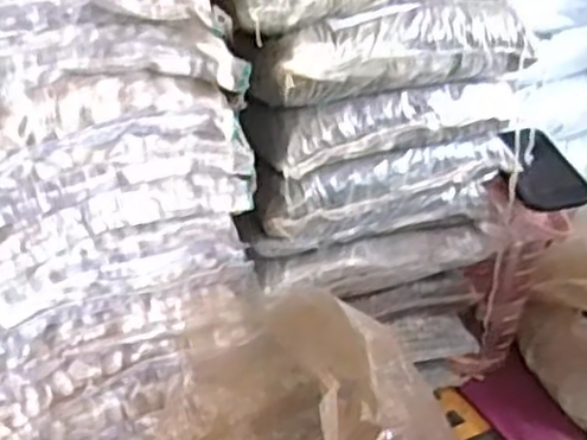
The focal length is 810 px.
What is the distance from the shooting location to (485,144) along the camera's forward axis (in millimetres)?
944

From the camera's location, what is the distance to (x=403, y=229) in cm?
94.3

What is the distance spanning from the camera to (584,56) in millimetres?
1143

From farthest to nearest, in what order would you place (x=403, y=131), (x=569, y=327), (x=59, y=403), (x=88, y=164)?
1. (x=569, y=327)
2. (x=403, y=131)
3. (x=59, y=403)
4. (x=88, y=164)

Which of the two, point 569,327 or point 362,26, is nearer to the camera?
point 362,26

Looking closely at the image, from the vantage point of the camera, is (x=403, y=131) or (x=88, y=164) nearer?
(x=88, y=164)

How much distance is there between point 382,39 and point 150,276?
0.304 meters

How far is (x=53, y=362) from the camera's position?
2.374 feet

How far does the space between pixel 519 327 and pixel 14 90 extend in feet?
2.587

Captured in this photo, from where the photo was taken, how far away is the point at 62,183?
654mm

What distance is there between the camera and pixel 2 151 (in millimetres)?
619

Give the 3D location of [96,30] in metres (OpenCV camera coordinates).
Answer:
(-0.154, -0.146, 0.638)

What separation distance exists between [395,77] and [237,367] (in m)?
0.321

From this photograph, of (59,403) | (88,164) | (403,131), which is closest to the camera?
(88,164)

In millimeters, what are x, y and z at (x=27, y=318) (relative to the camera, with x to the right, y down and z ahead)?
(-230, 85, 678)

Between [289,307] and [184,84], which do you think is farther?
[289,307]

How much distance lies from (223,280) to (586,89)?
0.626 m

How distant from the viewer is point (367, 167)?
83.8cm

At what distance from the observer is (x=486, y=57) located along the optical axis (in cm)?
85.3

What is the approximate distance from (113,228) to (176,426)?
22.4 cm

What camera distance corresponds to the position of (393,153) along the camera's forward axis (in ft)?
2.804

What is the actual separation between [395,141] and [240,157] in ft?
0.598

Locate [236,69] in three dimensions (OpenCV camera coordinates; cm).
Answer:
(-5.0, -12.4, 69.8)
